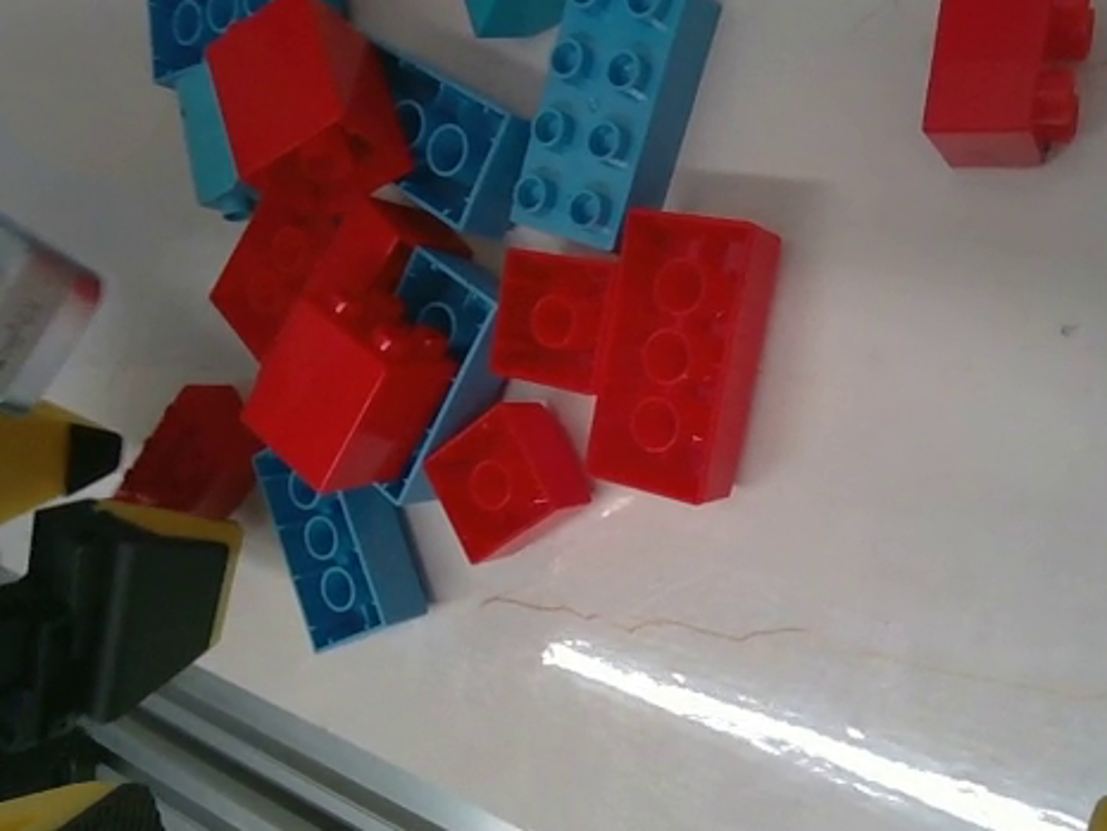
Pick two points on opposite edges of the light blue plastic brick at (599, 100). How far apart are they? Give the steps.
Real size ≈ 3.5 cm
Edge pixels: (547, 86), (685, 123)
Size in pixels = √((685 - 547)² + (123 - 86)²) = 143 px
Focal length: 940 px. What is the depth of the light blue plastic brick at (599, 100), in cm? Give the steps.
Distance from the camera = focal length × real size / size in pixels = 940 × 3.5 / 143 = 23.0 cm
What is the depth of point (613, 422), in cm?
22.4
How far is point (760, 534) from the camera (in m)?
0.232
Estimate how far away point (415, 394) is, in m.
0.235
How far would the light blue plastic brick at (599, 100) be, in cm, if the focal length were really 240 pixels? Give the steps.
Distance from the camera = focal length × real size / size in pixels = 240 × 3.5 / 143 = 5.9 cm
